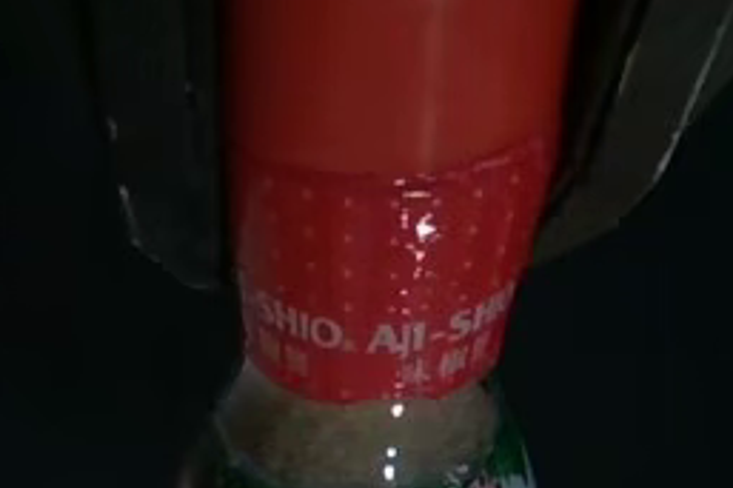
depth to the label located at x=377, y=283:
7.7 centimeters
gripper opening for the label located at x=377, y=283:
2.1 centimeters
